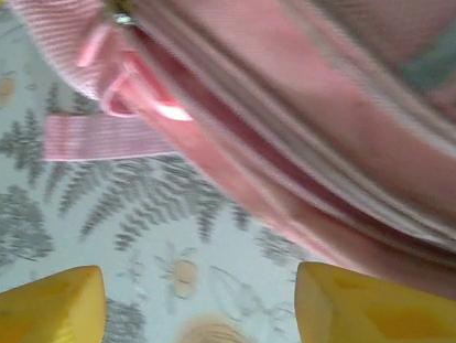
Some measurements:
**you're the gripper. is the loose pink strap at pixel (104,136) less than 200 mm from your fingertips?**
yes

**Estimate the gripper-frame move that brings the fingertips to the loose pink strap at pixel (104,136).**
left 49 mm, down 33 mm, forward 138 mm

